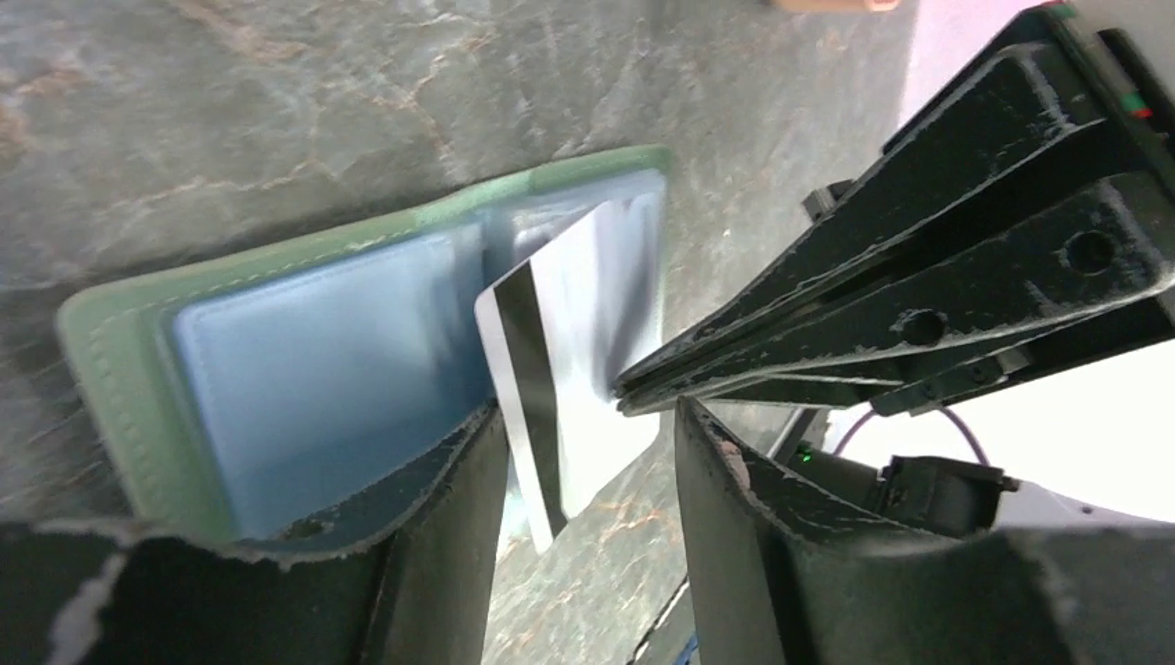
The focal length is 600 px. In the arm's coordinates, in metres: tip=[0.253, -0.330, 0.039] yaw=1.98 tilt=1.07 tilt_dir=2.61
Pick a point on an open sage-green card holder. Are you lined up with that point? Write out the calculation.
Open sage-green card holder: pixel (118, 360)
Going straight down, the gripper lands at: (552, 398)
Error right in the image ~ -0.082 m
Error up in the image ~ 0.034 m
Image right, in the arm's axes = (cos(yaw), sin(yaw)) = (cos(1.98), sin(1.98)) = (-0.398, 0.917)
Image up, in the arm's axes = (-sin(yaw), cos(yaw)) = (-0.917, -0.398)
Move = error right * image right + error up * image up = -0.082 * (-0.398, 0.917) + 0.034 * (-0.917, -0.398) = (0.001, -0.089) m
Target = tip + move = (0.253, -0.330) + (0.001, -0.089) = (0.254, -0.419) m
Distance to move = sqrt(0.001**2 + (-0.089)**2) = 0.089 m
Lined up (within 0.02 m)? 0.089 >= 0.02, so no
